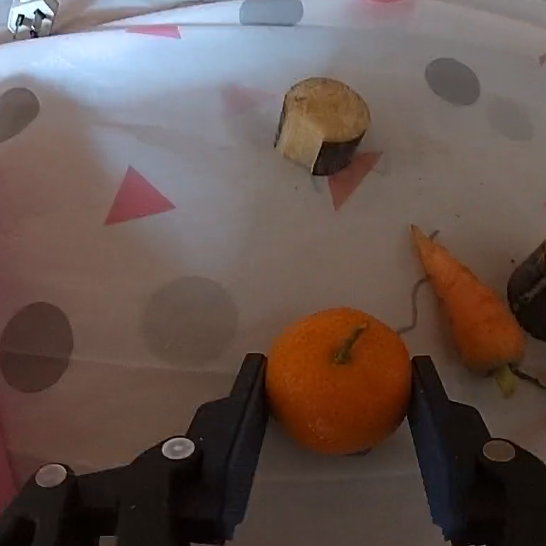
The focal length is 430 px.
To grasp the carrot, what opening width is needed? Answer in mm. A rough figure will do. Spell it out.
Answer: nineteen millimetres
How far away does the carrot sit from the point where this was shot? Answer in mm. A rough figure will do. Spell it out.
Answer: one hundred thirty-five millimetres
